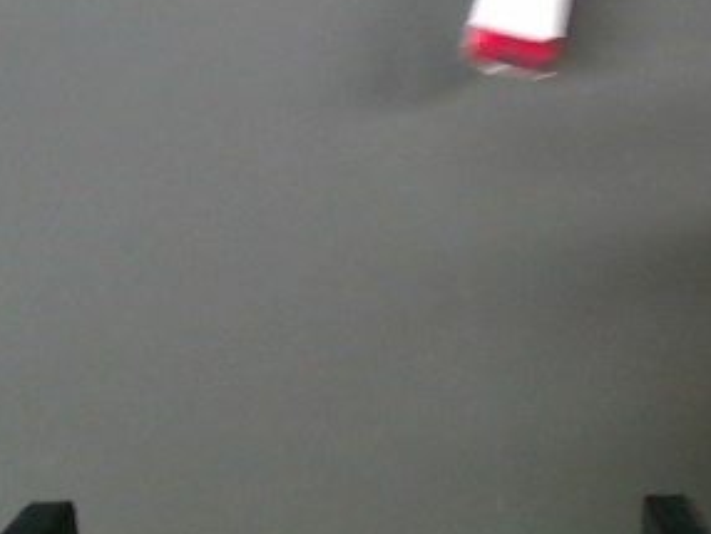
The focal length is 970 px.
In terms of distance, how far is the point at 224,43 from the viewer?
55.2 centimetres

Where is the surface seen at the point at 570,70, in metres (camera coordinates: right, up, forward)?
(0.124, 0.113, 0.540)

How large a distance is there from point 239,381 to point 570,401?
212 mm

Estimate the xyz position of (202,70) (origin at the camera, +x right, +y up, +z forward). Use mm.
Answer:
(-88, 114, 559)

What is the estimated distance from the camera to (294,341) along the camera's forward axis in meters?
0.617

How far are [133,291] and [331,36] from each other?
20.4cm

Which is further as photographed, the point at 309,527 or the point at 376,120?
the point at 309,527

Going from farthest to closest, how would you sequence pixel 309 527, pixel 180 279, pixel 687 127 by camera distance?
pixel 309 527 → pixel 180 279 → pixel 687 127

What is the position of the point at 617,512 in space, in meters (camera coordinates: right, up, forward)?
(0.175, -0.163, 0.642)

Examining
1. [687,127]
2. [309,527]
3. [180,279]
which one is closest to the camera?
[687,127]

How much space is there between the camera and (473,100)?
21.70 inches

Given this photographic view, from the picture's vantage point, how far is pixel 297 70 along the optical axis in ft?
1.819

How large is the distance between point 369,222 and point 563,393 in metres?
0.167

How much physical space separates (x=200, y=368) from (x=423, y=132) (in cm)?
21.1

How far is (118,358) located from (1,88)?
18.2 cm

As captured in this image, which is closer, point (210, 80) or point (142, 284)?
point (210, 80)

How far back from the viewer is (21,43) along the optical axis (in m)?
0.563

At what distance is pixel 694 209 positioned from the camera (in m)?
0.563

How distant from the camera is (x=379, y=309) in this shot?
0.604 metres

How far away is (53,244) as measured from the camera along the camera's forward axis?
0.607 meters

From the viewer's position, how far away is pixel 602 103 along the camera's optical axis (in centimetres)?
54.5

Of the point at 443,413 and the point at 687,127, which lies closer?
the point at 687,127

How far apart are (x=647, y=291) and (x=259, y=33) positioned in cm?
28.0
